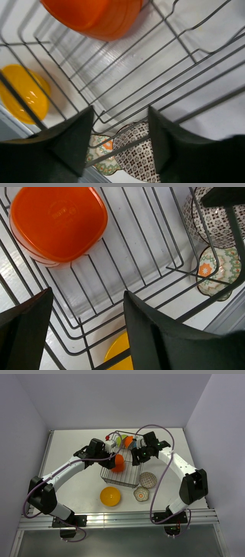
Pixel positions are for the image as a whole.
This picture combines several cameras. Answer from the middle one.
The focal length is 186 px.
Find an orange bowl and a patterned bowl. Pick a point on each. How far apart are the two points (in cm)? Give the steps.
Orange bowl: at (58, 214), depth: about 17.6 cm
Patterned bowl: at (211, 214), depth: about 28.6 cm
Difference in the image plane: about 22.1 cm
Depth difference = 28.6 - 17.6 = 11.0 cm
Distance = sqrt(difference in the image plane^2 + depth difference^2) = sqrt(22.1^2 + 11.0^2) = 24.7 cm
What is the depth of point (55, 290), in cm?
28.4
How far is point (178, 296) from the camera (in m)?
0.313
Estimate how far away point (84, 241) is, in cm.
18.4
